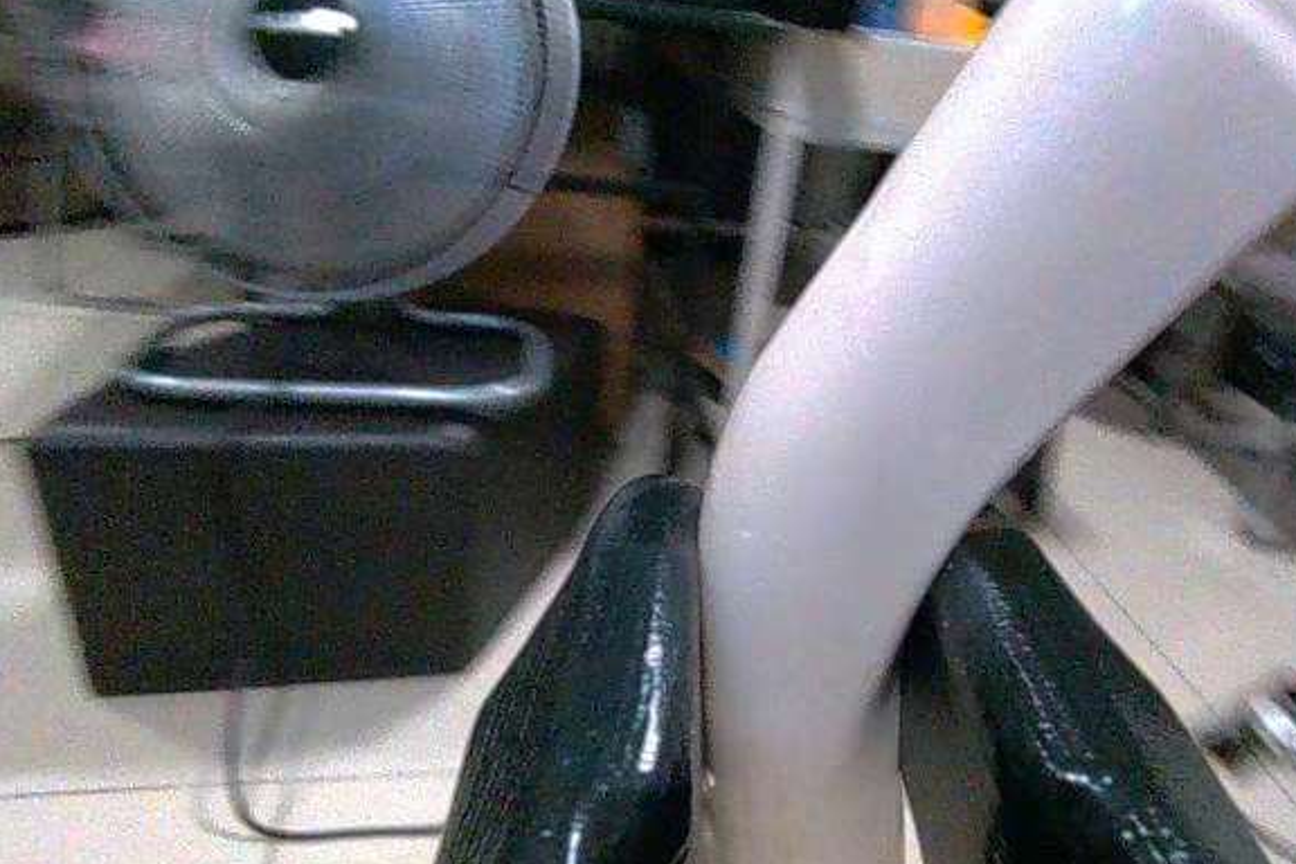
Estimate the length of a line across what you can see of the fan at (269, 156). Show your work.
Actual span ≈ 39.0 cm
Opposite edges: (82, 156), (556, 156)
Apparent span = 556 - 82 = 474 px
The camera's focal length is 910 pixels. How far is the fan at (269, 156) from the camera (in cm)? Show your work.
Distance from the camera = focal length · actual span / apparent span = 910 · 39.0 / 474 = 74.9 cm
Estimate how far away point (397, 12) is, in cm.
76.7
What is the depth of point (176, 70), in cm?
74.3
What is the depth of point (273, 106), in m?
0.76
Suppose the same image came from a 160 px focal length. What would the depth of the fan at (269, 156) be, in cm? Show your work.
Distance from the camera = focal length · actual span / apparent span = 160 · 39.0 / 474 = 13.2 cm
